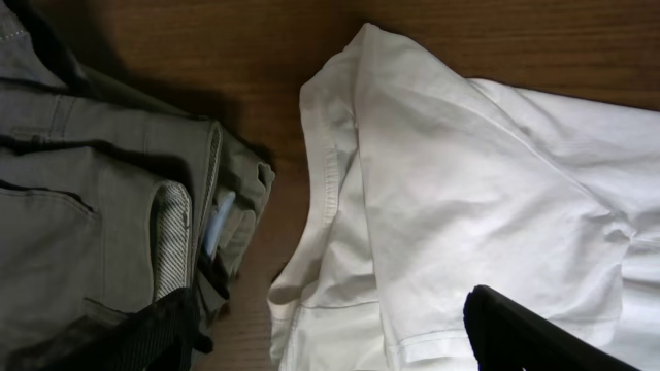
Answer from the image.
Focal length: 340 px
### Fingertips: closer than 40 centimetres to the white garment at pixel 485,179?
yes

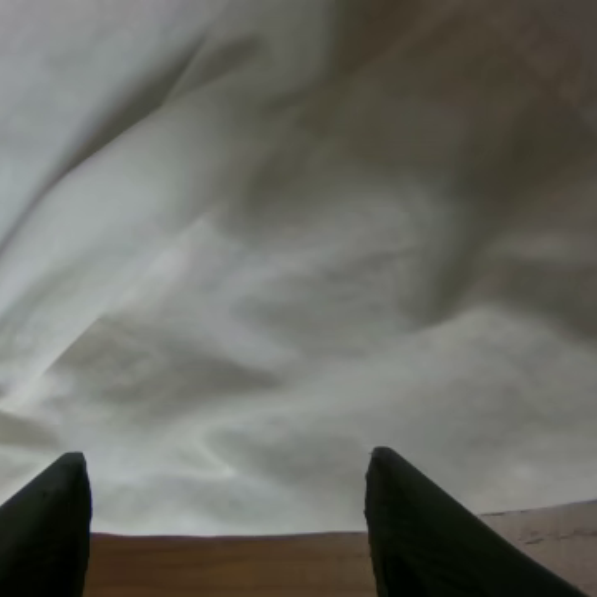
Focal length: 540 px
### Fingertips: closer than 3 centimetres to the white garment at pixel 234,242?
no

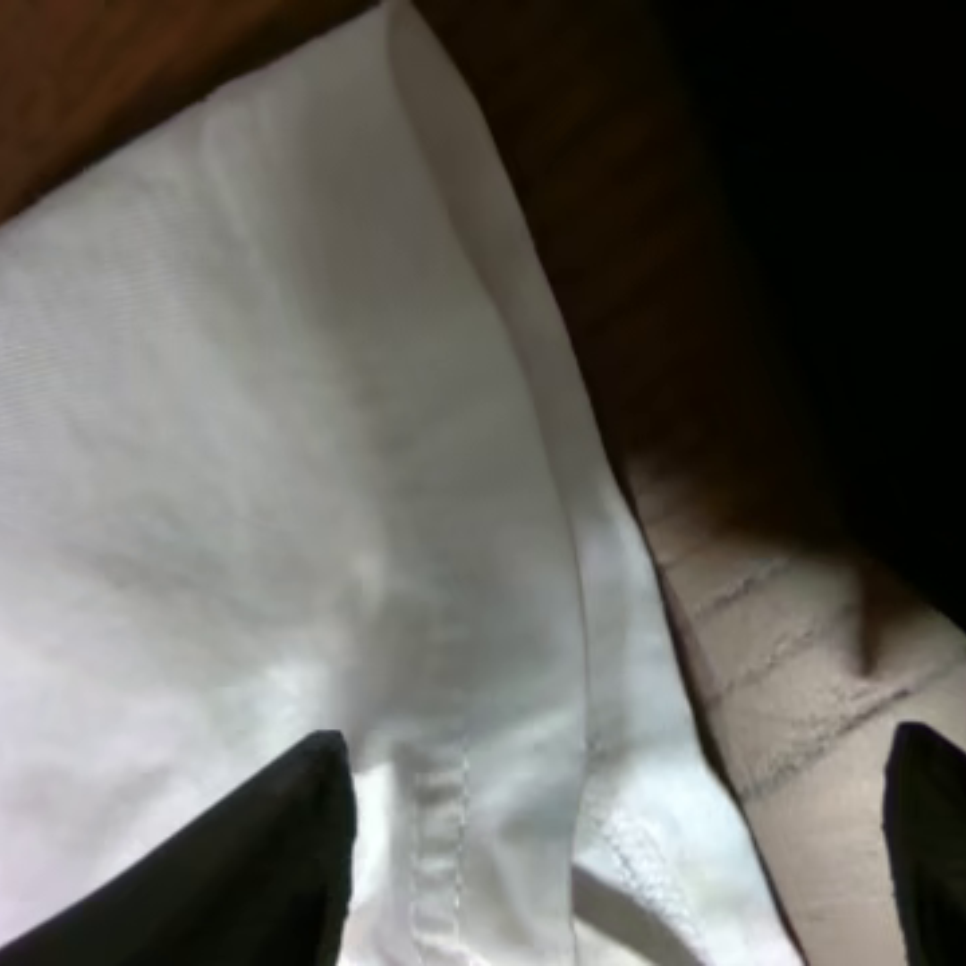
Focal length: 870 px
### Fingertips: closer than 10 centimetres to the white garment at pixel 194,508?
yes

